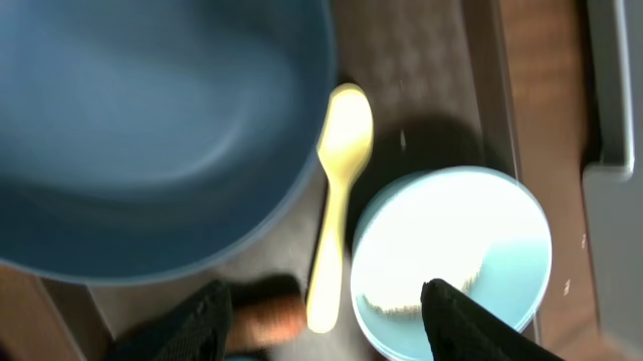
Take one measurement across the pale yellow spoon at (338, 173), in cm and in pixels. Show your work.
True size ≈ 15.9 cm
Edge pixels: (308, 324), (357, 86)
Size in the image = √((357 − 308)² + (324 − 86)²) = 243 px
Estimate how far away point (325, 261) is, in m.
0.21
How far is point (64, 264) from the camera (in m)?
0.15
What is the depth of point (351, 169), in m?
0.20
